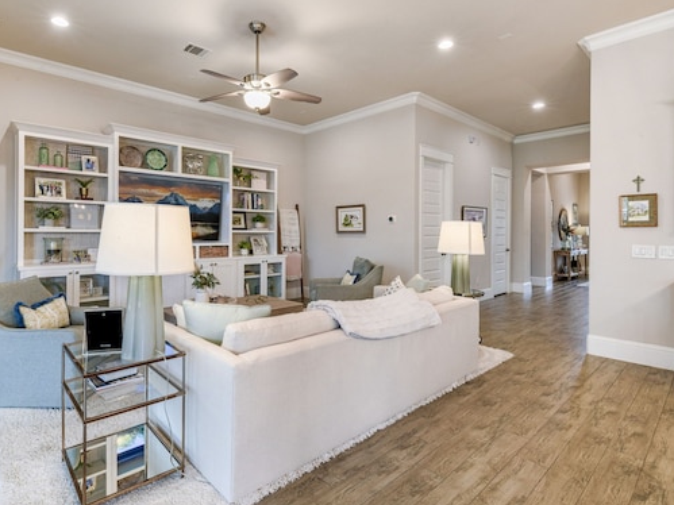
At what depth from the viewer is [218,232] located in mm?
5722

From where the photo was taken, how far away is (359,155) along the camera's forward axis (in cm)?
642

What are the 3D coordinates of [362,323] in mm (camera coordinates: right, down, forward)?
(148, 435, 2500)

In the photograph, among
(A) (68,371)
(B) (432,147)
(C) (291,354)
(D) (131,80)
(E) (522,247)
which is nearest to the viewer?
(C) (291,354)

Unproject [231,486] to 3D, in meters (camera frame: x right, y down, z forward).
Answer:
(-0.49, 1.08, 1.84)

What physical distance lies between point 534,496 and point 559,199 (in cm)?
1074

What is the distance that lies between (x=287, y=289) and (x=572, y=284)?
23.1 ft

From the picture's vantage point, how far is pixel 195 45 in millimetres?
3941

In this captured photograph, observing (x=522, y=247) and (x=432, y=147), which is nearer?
(x=432, y=147)

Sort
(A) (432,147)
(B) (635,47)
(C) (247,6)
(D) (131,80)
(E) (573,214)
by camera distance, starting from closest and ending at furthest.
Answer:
1. (C) (247,6)
2. (B) (635,47)
3. (D) (131,80)
4. (A) (432,147)
5. (E) (573,214)

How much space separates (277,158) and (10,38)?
3.92 metres

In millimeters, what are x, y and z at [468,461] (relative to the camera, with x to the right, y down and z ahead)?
(719, 1164, 2350)

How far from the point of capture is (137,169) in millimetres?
4715

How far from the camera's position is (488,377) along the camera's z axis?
3658 millimetres

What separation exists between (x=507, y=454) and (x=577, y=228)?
1093 cm

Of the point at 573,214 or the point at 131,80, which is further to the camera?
the point at 573,214

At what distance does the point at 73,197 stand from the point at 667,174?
614 cm

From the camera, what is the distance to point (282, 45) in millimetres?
4025

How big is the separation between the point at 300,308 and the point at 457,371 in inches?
64.3

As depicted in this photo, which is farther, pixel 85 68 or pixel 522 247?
pixel 522 247

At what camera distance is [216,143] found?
5.35 metres

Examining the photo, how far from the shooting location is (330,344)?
2266 mm

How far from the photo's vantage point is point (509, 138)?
8127mm
